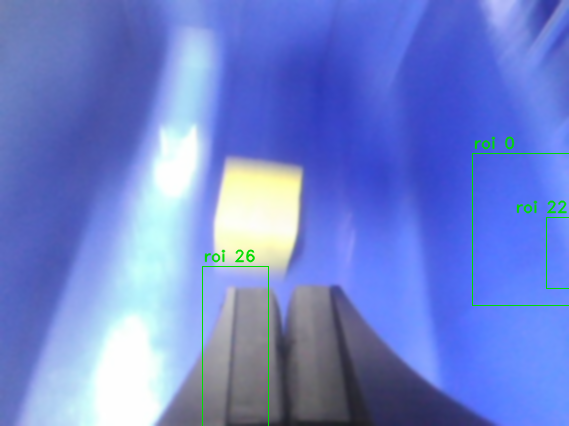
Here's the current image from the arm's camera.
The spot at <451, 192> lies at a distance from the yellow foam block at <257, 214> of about 15.2 centimeters.
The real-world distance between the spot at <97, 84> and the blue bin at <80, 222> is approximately 13.8 centimeters.
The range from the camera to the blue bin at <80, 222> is 35.5 centimeters.
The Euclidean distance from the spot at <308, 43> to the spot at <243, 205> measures 23.2 centimeters.
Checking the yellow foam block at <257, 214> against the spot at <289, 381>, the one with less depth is the spot at <289, 381>.
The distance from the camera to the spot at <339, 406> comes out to 7.1 centimeters.
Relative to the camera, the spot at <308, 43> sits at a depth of 46.8 centimeters.
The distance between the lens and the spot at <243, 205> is 32.1 centimeters.
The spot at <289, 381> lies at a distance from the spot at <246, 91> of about 42.5 centimeters.
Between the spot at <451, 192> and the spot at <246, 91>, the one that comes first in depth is the spot at <451, 192>.
